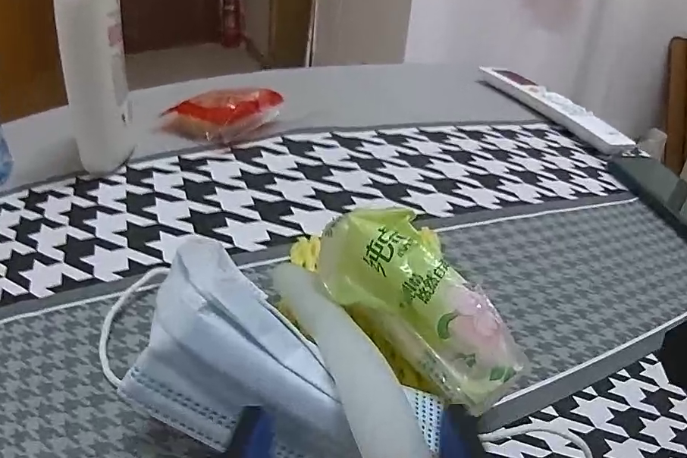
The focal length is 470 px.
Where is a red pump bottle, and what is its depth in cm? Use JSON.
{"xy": [92, 56], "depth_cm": 21.6}
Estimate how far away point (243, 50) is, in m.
3.077
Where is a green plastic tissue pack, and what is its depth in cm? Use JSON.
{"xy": [418, 299], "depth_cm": 14.3}
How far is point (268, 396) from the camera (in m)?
0.122
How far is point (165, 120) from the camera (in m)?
0.331
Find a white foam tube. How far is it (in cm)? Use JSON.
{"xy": [371, 398], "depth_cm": 12.0}
